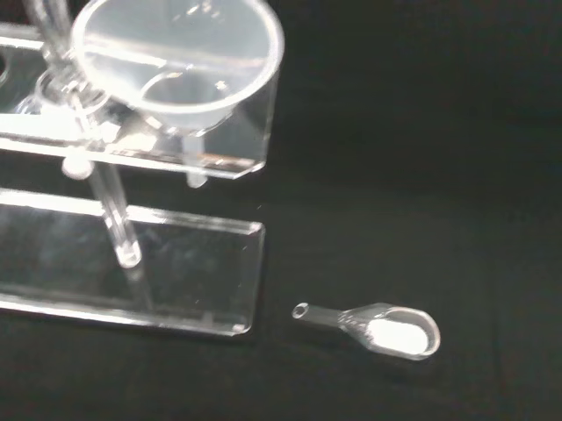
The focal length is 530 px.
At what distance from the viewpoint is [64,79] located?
26.3cm

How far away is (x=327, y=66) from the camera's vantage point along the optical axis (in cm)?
56.0

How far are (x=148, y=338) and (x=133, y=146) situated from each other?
0.178m

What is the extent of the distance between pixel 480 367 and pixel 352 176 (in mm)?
189

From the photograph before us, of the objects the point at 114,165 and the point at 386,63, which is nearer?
the point at 114,165

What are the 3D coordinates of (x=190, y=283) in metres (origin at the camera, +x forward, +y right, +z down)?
(0.409, -0.071, 0.055)

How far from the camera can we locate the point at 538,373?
39.8 cm

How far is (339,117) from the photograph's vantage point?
20.56 inches

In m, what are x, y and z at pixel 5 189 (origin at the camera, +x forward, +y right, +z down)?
(0.440, -0.225, -0.017)

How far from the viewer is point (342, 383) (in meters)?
0.379

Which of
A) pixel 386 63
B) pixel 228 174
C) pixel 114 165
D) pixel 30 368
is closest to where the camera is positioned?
pixel 228 174

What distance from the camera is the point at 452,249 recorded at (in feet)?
1.474

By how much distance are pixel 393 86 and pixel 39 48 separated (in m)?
0.368

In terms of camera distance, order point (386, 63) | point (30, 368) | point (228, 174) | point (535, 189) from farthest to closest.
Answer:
point (386, 63) → point (535, 189) → point (30, 368) → point (228, 174)

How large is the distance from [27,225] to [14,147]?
0.630 ft

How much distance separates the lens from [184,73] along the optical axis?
0.862ft

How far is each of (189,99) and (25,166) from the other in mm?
265

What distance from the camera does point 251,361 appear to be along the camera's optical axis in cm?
38.1

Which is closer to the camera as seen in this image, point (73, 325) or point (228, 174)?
point (228, 174)

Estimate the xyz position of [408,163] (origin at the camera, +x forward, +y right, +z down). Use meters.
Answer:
(0.497, 0.116, -0.044)

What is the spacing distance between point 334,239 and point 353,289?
0.155 ft

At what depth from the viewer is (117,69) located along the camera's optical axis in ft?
0.806

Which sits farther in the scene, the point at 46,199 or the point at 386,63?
the point at 386,63
